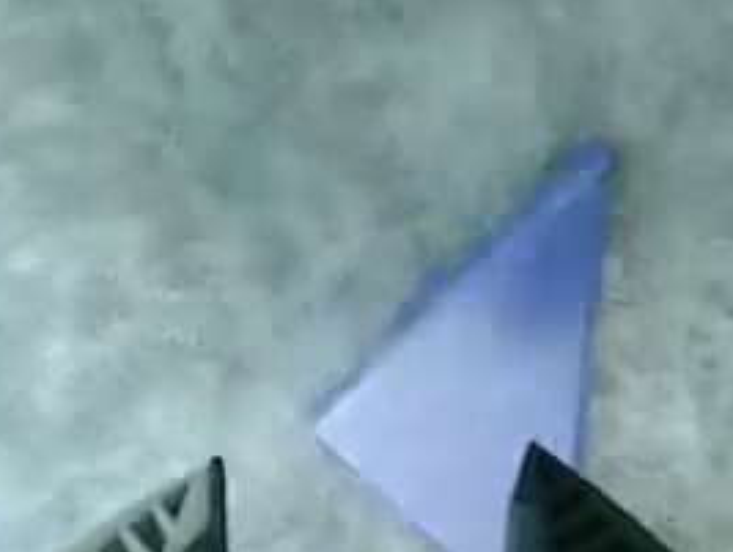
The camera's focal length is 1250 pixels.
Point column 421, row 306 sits 0.141 m from the camera.
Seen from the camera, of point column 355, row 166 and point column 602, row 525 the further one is point column 355, row 166.
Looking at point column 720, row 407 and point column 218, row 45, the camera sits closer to point column 218, row 45.
